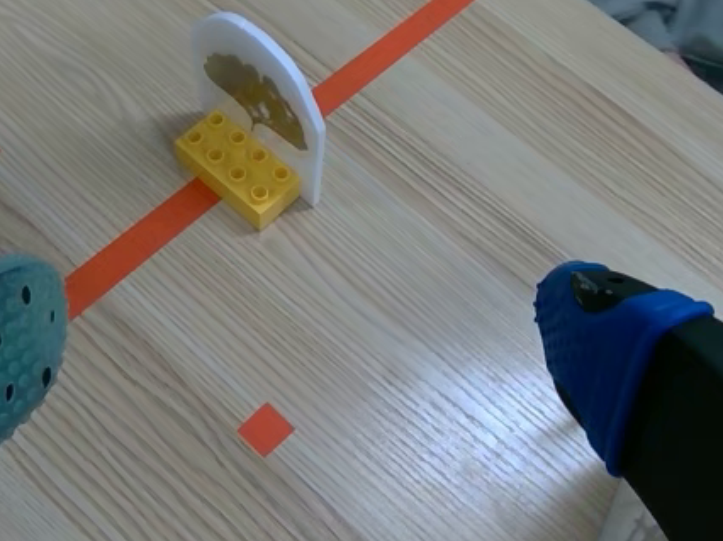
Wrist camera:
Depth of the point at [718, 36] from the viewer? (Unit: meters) About 0.602 m.
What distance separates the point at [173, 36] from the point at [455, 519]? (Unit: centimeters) That's roughly 32.9 cm.
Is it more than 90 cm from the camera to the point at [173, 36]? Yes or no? No.
